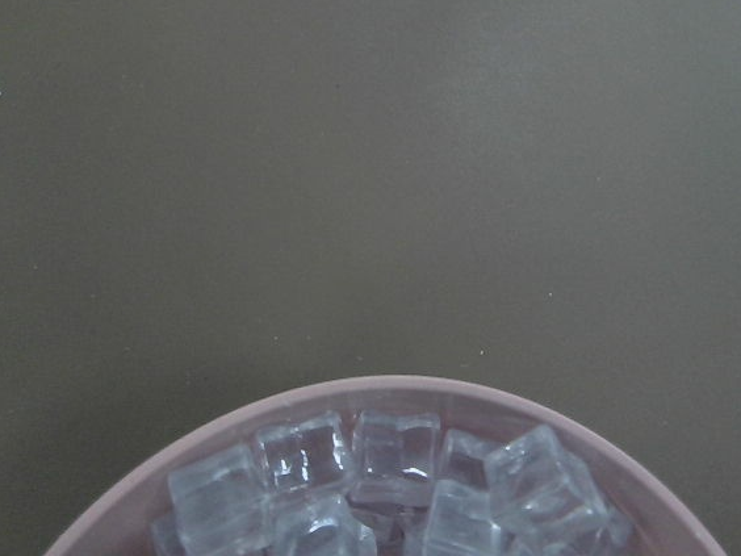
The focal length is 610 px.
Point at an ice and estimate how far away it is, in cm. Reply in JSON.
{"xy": [394, 447], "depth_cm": 17.2}
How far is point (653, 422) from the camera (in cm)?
25.8
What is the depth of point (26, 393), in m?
0.242
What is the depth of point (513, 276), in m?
0.276
